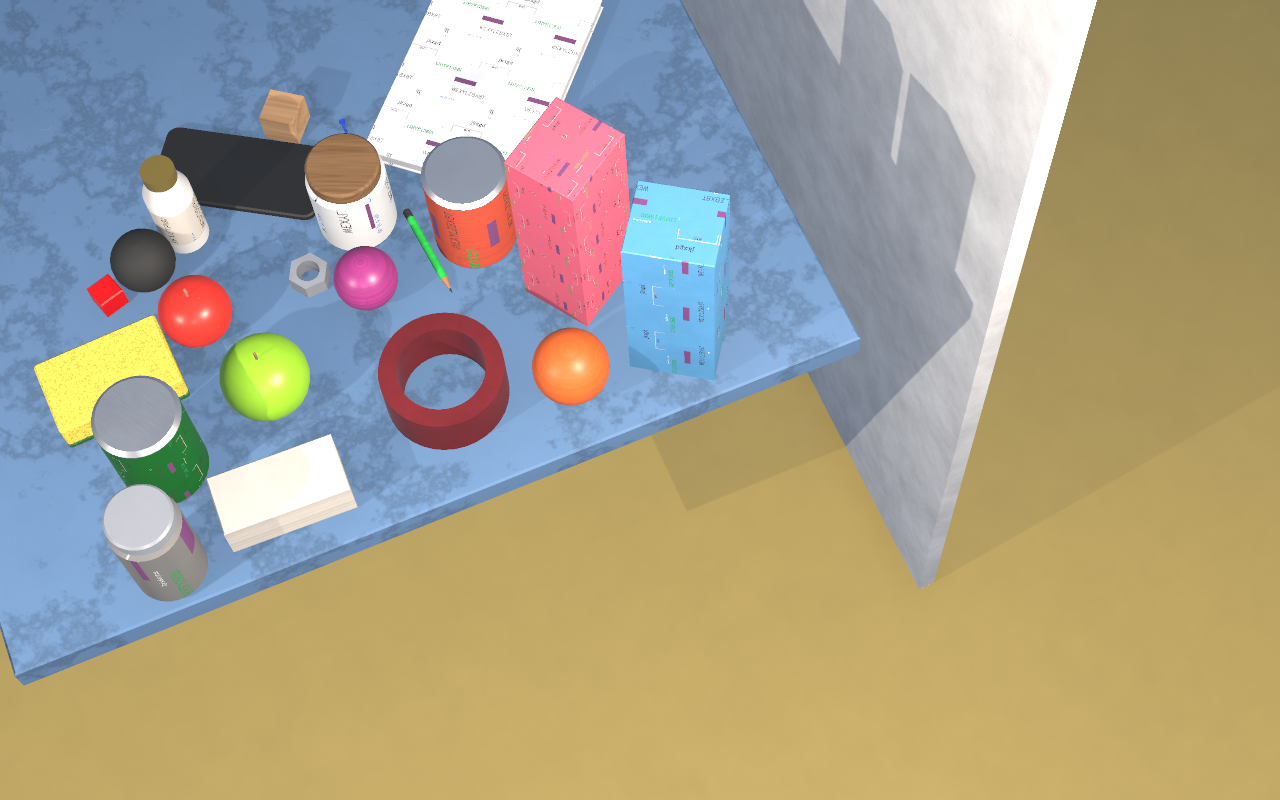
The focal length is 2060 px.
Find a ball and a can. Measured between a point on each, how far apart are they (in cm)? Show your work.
Ball: at (570, 366), depth: about 172.8 cm
Can: at (150, 436), depth: about 166.2 cm
Difference across the image: about 34.1 cm
Depth difference = 172.8 - 166.2 = 6.6 cm
Distance = sqrt(difference across the image^2 + depth difference^2) = sqrt(34.1^2 + 6.6^2) = 34.7 cm
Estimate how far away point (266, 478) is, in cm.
171.7
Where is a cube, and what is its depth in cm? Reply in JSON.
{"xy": [107, 295], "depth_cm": 181.7}
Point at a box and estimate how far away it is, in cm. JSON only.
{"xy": [570, 209], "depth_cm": 163.5}
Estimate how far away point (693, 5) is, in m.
2.47
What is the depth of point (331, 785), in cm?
241.7
